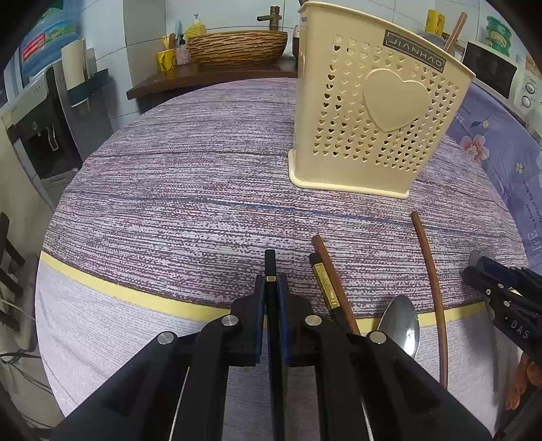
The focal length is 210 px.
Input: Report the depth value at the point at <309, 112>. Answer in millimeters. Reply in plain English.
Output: In this image, the depth of the point at <309, 112> is roughly 128 mm.
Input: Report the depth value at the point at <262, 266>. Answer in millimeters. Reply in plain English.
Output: In this image, the depth of the point at <262, 266> is roughly 140 mm.
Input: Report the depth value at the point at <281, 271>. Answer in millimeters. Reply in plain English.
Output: In this image, the depth of the point at <281, 271> is roughly 138 mm.
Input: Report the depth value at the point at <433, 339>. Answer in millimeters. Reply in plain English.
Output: In this image, the depth of the point at <433, 339> is roughly 104 mm.
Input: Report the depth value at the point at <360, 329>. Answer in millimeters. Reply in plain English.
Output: In this image, the depth of the point at <360, 329> is roughly 114 mm.
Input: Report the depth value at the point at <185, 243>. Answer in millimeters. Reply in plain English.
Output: In this image, the depth of the point at <185, 243> is roughly 146 mm.
